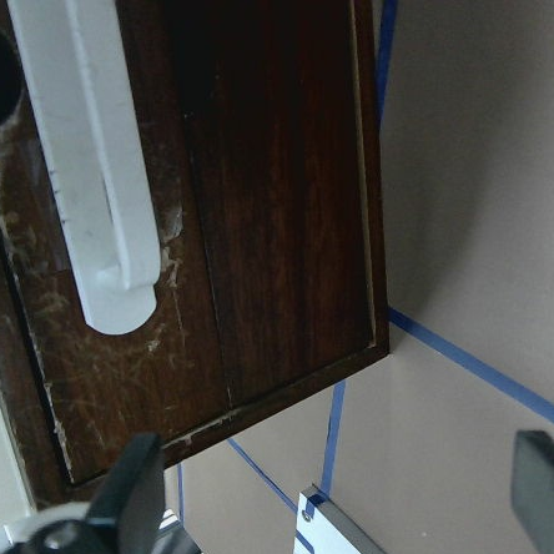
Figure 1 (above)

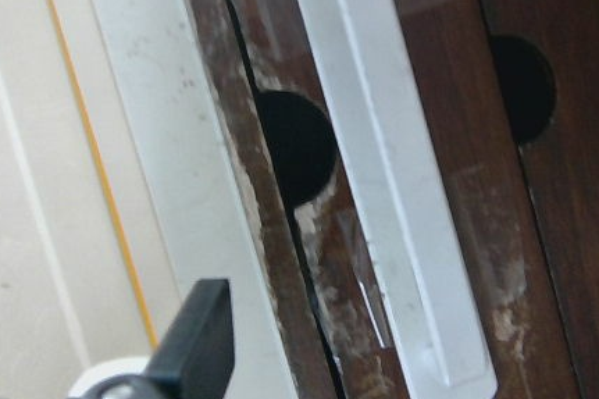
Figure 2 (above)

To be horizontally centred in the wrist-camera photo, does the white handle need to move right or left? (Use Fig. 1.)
right
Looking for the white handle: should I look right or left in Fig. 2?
right
